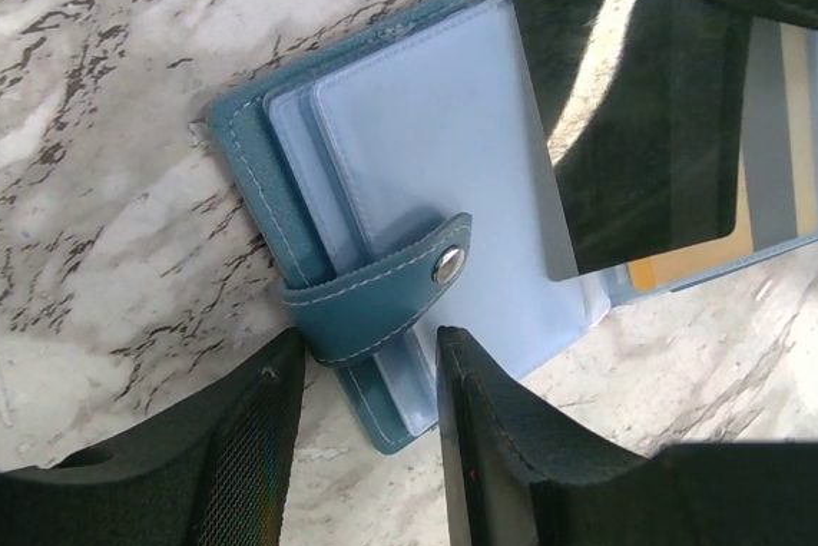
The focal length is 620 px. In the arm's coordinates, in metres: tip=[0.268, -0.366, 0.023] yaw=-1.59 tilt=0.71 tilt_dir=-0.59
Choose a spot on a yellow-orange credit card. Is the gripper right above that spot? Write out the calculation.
Yellow-orange credit card: pixel (689, 262)
Where the gripper would land: (369, 340)
Offset right in the image ≈ 0.090 m
Offset up in the image ≈ 0.013 m
Image right, in the arm's axes = (cos(yaw), sin(yaw)) = (cos(-1.59), sin(-1.59)) = (-0.019, -1.000)
Image up, in the arm's axes = (-sin(yaw), cos(yaw)) = (1.000, -0.019)
Move = offset right · image right + offset up · image up = 0.090 · (-0.019, -1.000) + 0.013 · (1.000, -0.019) = (0.011, -0.090) m
Target = tip + move = (0.268, -0.366) + (0.011, -0.090) = (0.279, -0.456) m
Distance to move = √(0.011² + (-0.090)²) = 0.091 m
Lined up (within 0.02 m)? 0.091 ≥ 0.02, so no
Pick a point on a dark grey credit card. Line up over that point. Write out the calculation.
Dark grey credit card: pixel (646, 98)
Where the gripper would land: (369, 340)
Offset right in the image ≈ 0.065 m
Offset up in the image ≈ 0.056 m
Image right, in the arm's axes = (cos(yaw), sin(yaw)) = (cos(-1.59), sin(-1.59)) = (-0.019, -1.000)
Image up, in the arm's axes = (-sin(yaw), cos(yaw)) = (1.000, -0.019)
Move = offset right · image right + offset up · image up = 0.065 · (-0.019, -1.000) + 0.056 · (1.000, -0.019) = (0.055, -0.066) m
Target = tip + move = (0.268, -0.366) + (0.055, -0.066) = (0.323, -0.432) m
Distance to move = √(0.055² + (-0.066)²) = 0.086 m
Lined up already (within 0.02 m)? 0.086 ≥ 0.02, so no
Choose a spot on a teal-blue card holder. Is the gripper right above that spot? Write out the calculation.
Teal-blue card holder: pixel (388, 184)
Where the gripper would land: (369, 340)
Offset right in the image ≈ 0.003 m
Offset up in the image ≈ 0.038 m
Image right, in the arm's axes = (cos(yaw), sin(yaw)) = (cos(-1.59), sin(-1.59)) = (-0.019, -1.000)
Image up, in the arm's axes = (-sin(yaw), cos(yaw)) = (1.000, -0.019)
Move = offset right · image right + offset up · image up = 0.003 · (-0.019, -1.000) + 0.038 · (1.000, -0.019) = (0.038, -0.004) m
Target = tip + move = (0.268, -0.366) + (0.038, -0.004) = (0.306, -0.370) m
Distance to move = √(0.038² + (-0.004)²) = 0.038 m
Lined up (within 0.02 m)? 0.038 ≥ 0.02, so no
